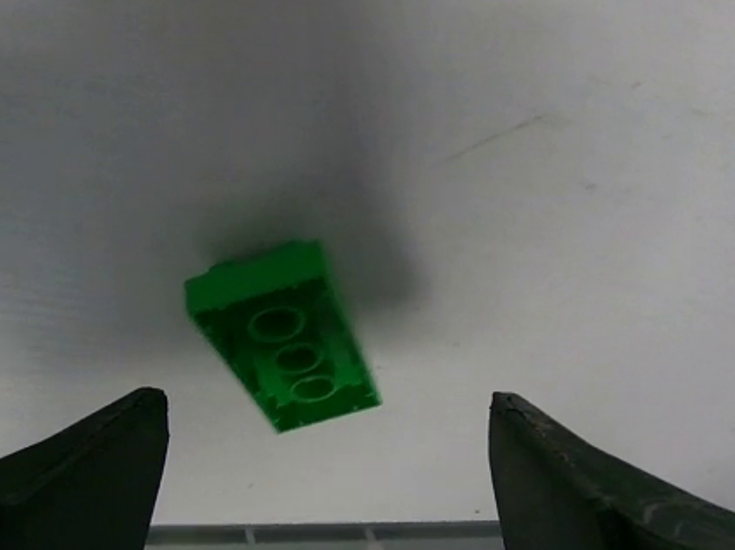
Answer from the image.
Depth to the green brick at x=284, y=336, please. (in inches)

6.3

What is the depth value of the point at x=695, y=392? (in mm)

260

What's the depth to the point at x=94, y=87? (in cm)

11.4

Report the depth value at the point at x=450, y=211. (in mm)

155

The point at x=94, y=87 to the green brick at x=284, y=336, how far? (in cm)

6.9

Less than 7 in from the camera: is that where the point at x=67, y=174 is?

Yes.

